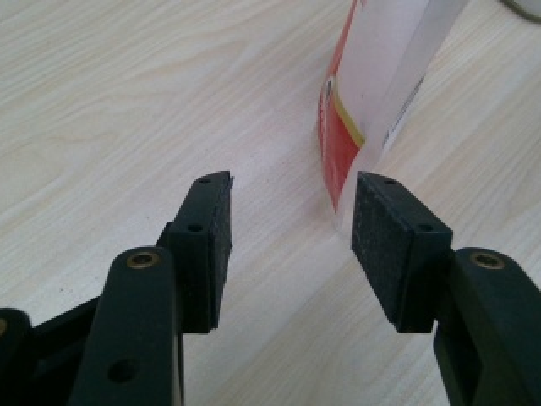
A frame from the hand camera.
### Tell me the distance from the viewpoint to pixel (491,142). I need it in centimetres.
19.2 centimetres

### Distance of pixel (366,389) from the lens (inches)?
5.5 inches

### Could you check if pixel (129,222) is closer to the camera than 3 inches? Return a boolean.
false

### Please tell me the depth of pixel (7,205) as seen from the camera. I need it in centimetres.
16.8 centimetres

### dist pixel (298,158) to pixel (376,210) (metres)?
0.092 metres

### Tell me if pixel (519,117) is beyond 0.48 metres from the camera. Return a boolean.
false

